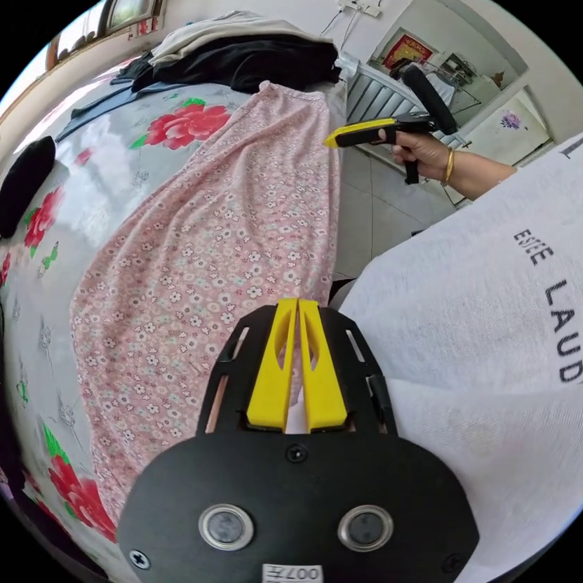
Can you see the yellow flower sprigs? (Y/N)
N.
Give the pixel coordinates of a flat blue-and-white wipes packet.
Flat blue-and-white wipes packet not visible.
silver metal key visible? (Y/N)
N.
Estimate, in the real 3D scene, the distance from the point at x=212, y=132 to the point at x=250, y=172.
15.3 cm.
